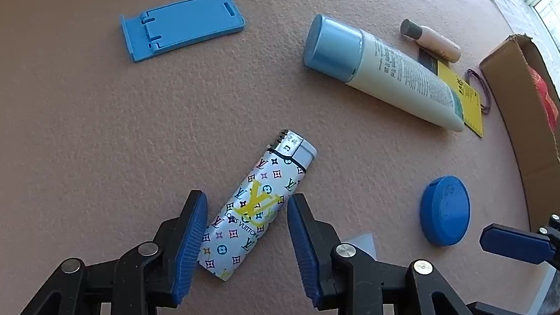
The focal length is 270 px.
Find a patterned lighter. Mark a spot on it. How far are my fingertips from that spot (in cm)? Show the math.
Where the fingertips would meet: at (246, 198), depth ~ 13.1 cm
Patterned lighter: at (254, 205), depth ~ 11.9 cm
Forward = object depth - fingertip depth = 11.9 - 13.1 = -1.2 cm
Right of the fingertips ~ 0.3 cm
Down from the fingertips ~ 0.1 cm
Distance = sqrt(forward**2 + right**2 + down**2) = sqrt((-1.2)**2 + 0.3**2 + 0.1**2) = 1.2 cm
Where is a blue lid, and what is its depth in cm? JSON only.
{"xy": [446, 205], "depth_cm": 13.5}
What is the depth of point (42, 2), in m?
0.152
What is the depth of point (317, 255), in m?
0.077
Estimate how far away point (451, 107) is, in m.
0.153
